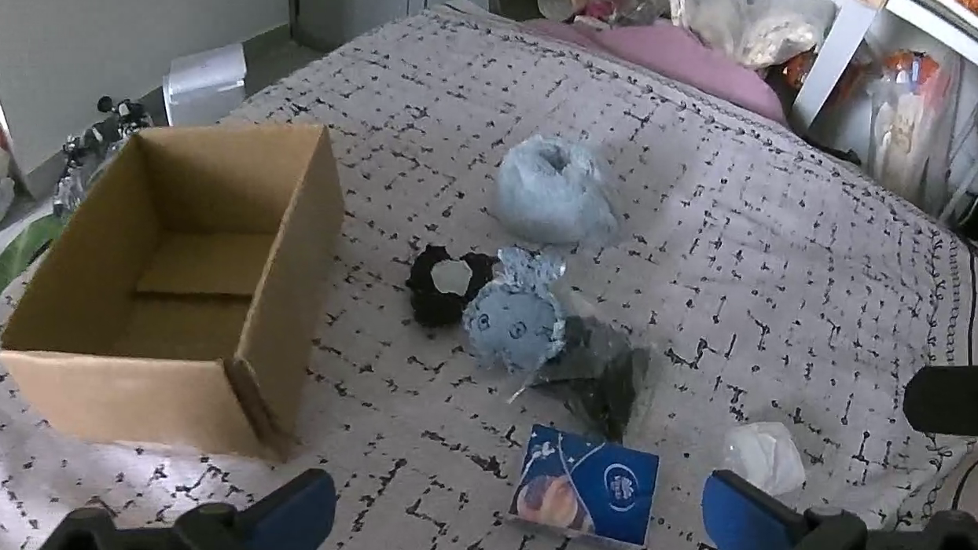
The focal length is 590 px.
Question: What's the pale blue plush seen at x=555, y=185's width? In cm, please. Answer in JSON.
Answer: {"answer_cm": 7.9}

Question: will need to grip the blue tissue pack seen at x=576, y=486, how wide is it
In cm, please. Answer in JSON.
Answer: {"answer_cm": 6.8}

Question: What is the distance between the camera and the patterned bedspread seen at x=791, y=291? In cm, please. Answer in JSON.
Answer: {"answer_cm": 41.4}

